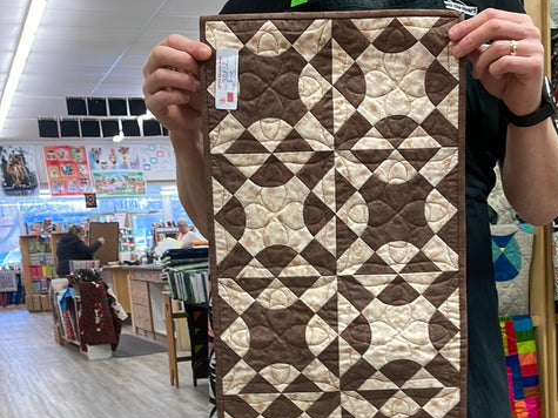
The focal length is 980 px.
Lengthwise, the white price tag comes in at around 0.08 m.
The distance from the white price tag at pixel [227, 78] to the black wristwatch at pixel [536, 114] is 0.41 m.
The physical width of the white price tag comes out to 0.03 m.
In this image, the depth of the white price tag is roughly 1.31 m.
